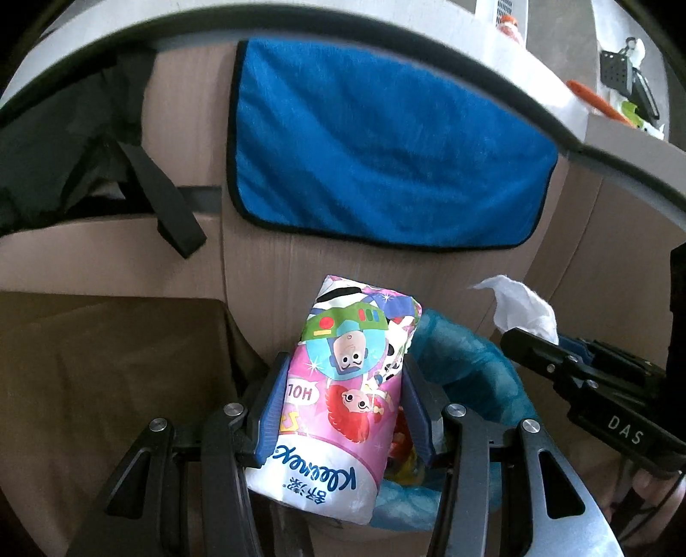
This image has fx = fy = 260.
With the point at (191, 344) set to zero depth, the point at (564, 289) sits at 2.6 inches.
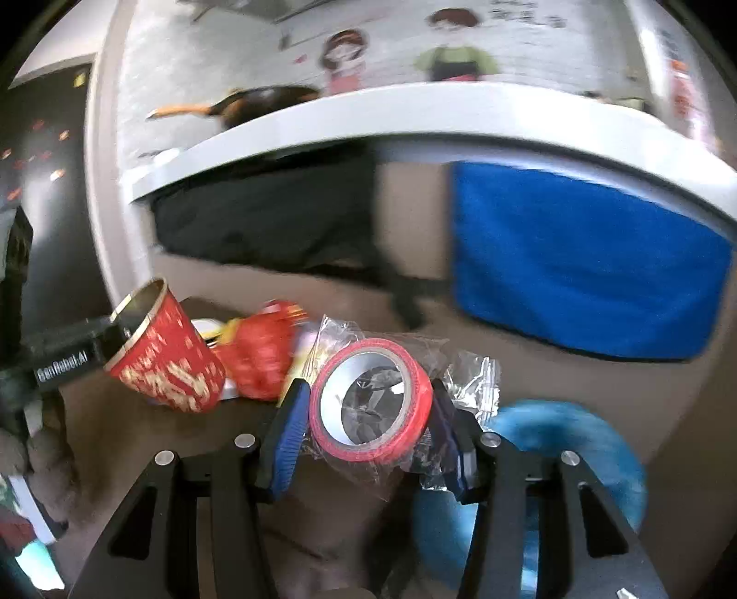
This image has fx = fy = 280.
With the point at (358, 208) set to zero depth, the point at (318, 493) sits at -3.6 inches.
